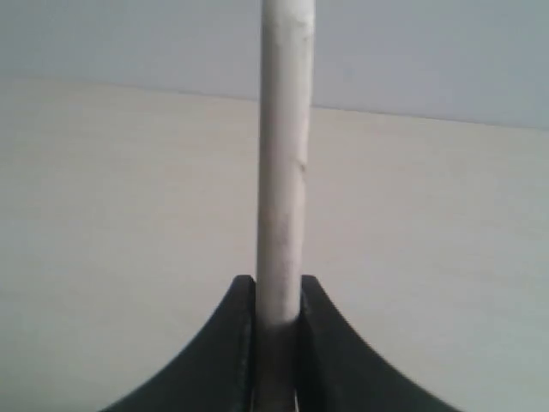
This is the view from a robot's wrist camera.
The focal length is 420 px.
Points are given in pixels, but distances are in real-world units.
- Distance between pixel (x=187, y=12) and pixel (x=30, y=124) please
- 194 millimetres.
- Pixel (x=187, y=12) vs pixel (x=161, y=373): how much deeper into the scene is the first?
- 344 millimetres.
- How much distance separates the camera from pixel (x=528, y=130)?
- 437 millimetres.
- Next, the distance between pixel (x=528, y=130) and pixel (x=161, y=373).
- 469 millimetres.
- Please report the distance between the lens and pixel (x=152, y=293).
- 285 millimetres.
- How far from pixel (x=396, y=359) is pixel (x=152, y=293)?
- 161 millimetres.
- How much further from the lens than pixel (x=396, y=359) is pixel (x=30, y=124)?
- 175 millimetres.
